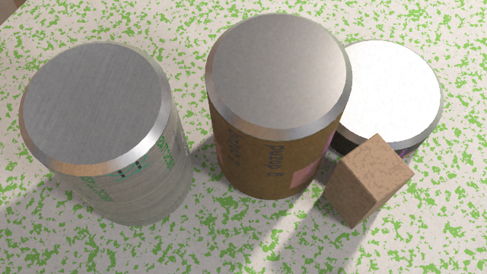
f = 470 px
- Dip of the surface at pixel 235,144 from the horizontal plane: 90 degrees
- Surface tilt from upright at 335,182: 0 degrees
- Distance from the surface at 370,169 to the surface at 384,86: 8.0 centimetres
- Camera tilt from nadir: 24 degrees
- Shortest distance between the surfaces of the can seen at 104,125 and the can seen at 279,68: 1.7 centimetres
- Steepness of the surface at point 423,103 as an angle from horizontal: 0 degrees
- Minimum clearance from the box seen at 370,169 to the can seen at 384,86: 0.5 centimetres
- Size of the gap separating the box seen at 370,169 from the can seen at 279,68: 1.0 centimetres
